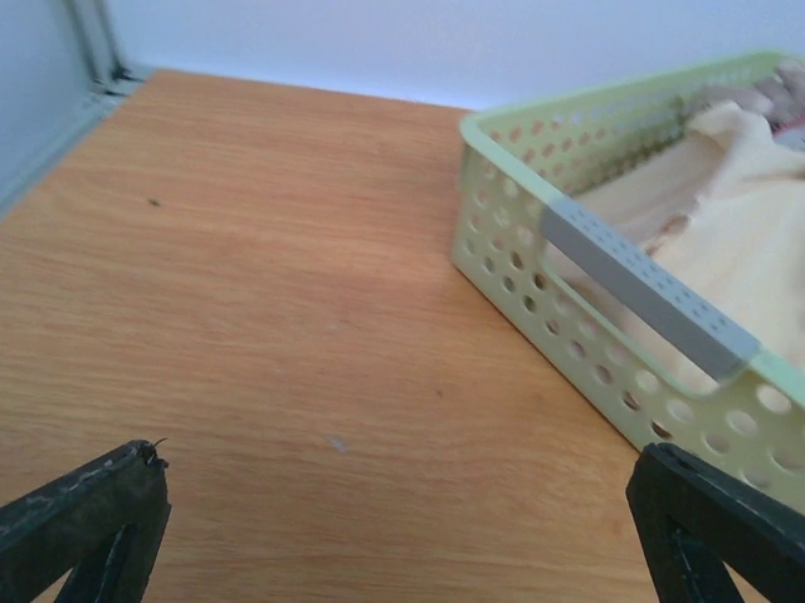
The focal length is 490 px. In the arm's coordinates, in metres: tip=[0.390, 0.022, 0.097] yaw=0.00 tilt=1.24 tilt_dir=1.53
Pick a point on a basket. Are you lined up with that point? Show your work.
Basket: at (532, 153)
Going straight down, the gripper lands at: (369, 599)
Gap right in the picture ≈ 0.071 m
Gap up in the picture ≈ 0.194 m
Picture right, in the arm's axes = (cos(yaw), sin(yaw)) = (cos(0.00), sin(0.00)) = (1.000, 0.000)
Picture up, in the arm's axes = (-sin(yaw), cos(yaw)) = (0.000, 1.000)
Move = gap right * picture right + gap up * picture up = 0.071 * (1.000, 0.000) + 0.194 * (0.000, 1.000) = (0.071, 0.194) m
New position = tip + move = (0.390, 0.022) + (0.071, 0.194) = (0.461, 0.216) m
Length of the move = sqrt(0.071^2 + 0.194^2) = 0.207 m
Lined up (within 0.02 m)? 0.207 >= 0.02, so no
